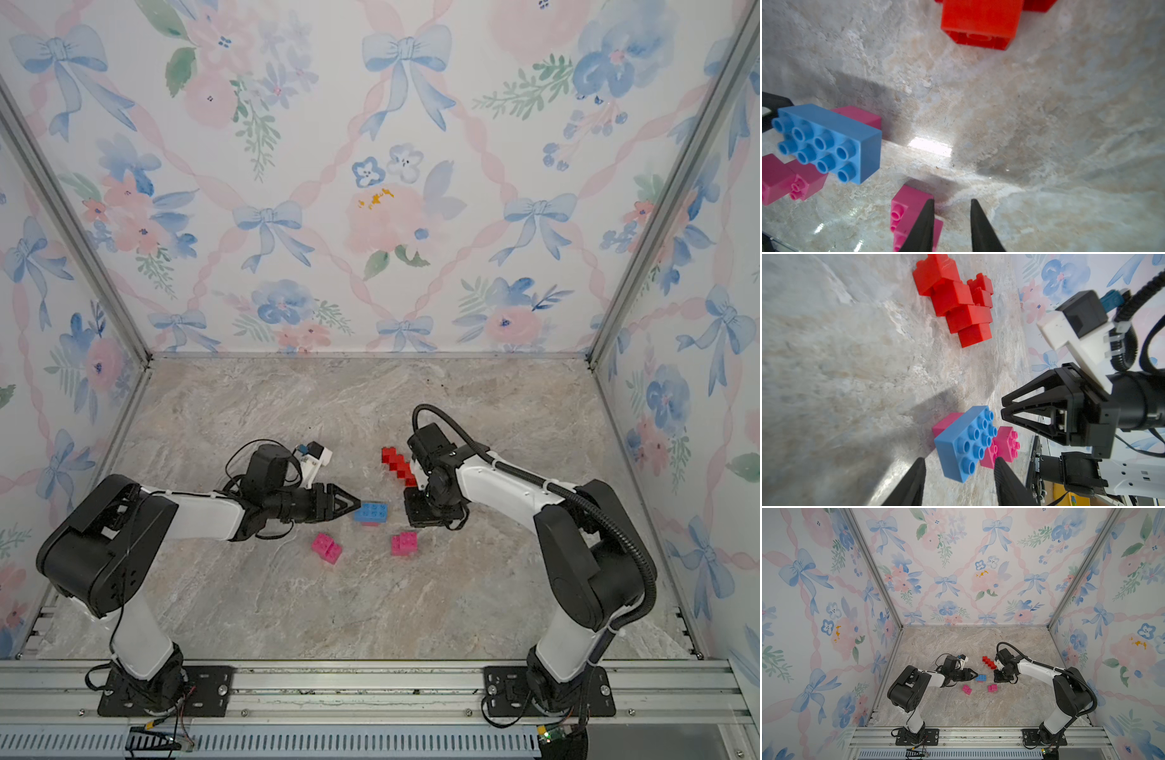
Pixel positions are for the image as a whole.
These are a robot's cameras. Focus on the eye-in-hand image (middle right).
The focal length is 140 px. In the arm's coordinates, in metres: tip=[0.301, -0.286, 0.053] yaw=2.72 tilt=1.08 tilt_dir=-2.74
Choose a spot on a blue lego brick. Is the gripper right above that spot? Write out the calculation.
Blue lego brick: pixel (965, 444)
Spot straight below the gripper: (960, 462)
Error right in the image: about 0.004 m
Error up in the image: about 0.011 m
Image right, in the arm's axes = (cos(yaw), sin(yaw)) = (cos(2.72), sin(2.72)) = (-0.912, 0.409)
Image up, in the arm's axes = (-sin(yaw), cos(yaw)) = (-0.409, -0.912)
Move = error right * image right + error up * image up = 0.004 * (-0.912, 0.409) + 0.011 * (-0.409, -0.912) = (-0.008, -0.008) m
Goal = tip + move = (0.301, -0.286) + (-0.008, -0.008) = (0.293, -0.294) m
Distance to move = sqrt((-0.008)^2 + (-0.008)^2) = 0.011 m
Lined up (within 0.02 m)? 0.011 < 0.02, so yes
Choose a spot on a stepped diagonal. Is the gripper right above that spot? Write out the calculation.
Stepped diagonal: pixel (958, 304)
Spot straight below the gripper: (960, 462)
Error right in the image: about 0.007 m
Error up in the image: about 0.125 m
Image right, in the arm's axes = (cos(yaw), sin(yaw)) = (cos(2.72), sin(2.72)) = (-0.912, 0.409)
Image up, in the arm's axes = (-sin(yaw), cos(yaw)) = (-0.409, -0.912)
Move = error right * image right + error up * image up = 0.007 * (-0.912, 0.409) + 0.125 * (-0.409, -0.912) = (-0.058, -0.111) m
Goal = tip + move = (0.301, -0.286) + (-0.058, -0.111) = (0.243, -0.397) m
Distance to move = sqrt((-0.058)^2 + (-0.111)^2) = 0.125 m
Lined up (within 0.02 m)? 0.125 >= 0.02, so no
